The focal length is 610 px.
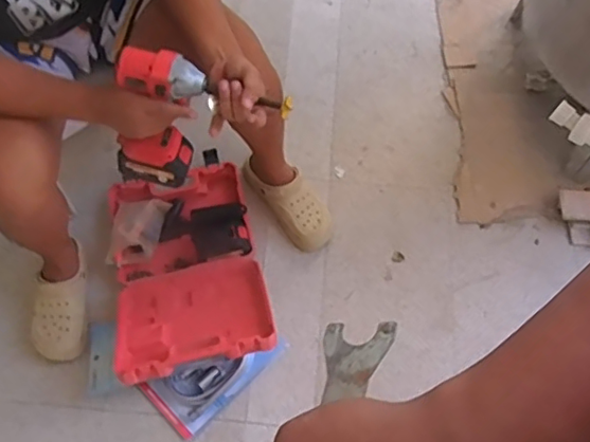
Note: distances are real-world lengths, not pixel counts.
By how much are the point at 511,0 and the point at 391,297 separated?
976 millimetres

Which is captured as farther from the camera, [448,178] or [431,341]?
[448,178]

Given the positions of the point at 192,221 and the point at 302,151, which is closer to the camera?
the point at 192,221

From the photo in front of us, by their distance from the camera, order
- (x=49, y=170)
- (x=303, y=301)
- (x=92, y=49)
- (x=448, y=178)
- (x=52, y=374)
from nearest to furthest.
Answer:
(x=49, y=170), (x=92, y=49), (x=52, y=374), (x=303, y=301), (x=448, y=178)

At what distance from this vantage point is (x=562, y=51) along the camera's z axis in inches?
51.99

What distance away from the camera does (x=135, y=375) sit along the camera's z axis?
1111mm

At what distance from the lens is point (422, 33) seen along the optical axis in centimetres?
170.6

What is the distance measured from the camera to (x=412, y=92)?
1.617m

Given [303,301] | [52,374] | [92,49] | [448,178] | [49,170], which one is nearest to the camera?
[49,170]

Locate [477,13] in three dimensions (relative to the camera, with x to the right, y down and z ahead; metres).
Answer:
(0.524, -0.599, 1.740)

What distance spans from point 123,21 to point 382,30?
0.850 meters

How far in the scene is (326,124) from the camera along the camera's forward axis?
1560mm

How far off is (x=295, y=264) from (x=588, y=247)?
0.685 m

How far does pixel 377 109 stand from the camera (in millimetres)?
1590

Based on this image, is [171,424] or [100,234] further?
[100,234]

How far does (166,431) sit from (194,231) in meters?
0.427

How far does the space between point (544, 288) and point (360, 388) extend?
1.178 meters

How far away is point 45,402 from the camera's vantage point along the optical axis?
1.232m

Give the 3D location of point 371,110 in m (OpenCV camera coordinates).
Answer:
(0.200, -0.291, 1.589)

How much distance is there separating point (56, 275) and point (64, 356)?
16.9cm

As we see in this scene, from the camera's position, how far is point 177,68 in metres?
0.862

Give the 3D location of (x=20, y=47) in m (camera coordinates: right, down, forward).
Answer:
(-0.467, -0.296, 1.029)

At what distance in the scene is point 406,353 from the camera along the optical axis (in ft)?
4.320
